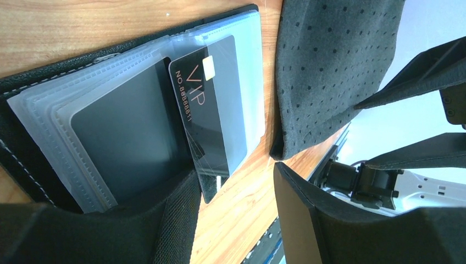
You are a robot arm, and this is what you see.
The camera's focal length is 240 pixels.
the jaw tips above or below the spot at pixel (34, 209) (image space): above
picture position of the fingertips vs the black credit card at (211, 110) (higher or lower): lower
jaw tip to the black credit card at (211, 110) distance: 1.5 inches
